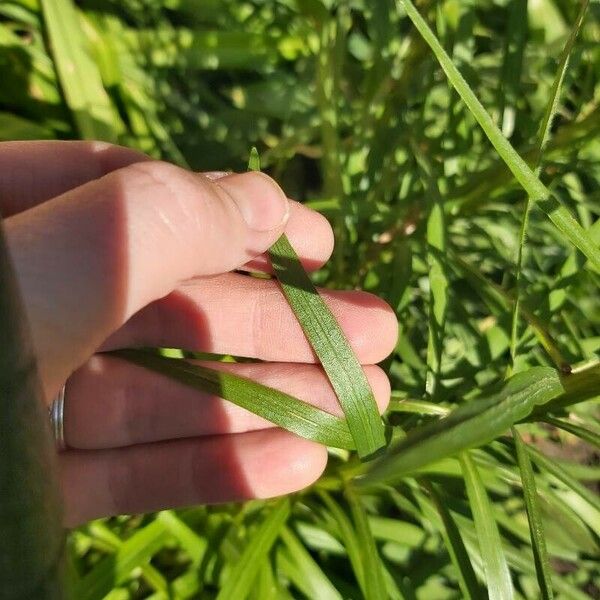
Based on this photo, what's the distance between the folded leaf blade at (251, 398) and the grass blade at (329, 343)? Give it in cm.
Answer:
2.5
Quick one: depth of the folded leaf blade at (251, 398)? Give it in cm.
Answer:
27.0
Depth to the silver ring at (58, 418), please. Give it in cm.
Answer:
29.9
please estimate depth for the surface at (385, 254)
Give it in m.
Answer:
0.345
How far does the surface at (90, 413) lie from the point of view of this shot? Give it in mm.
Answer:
298
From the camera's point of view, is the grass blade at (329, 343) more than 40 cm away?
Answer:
No.
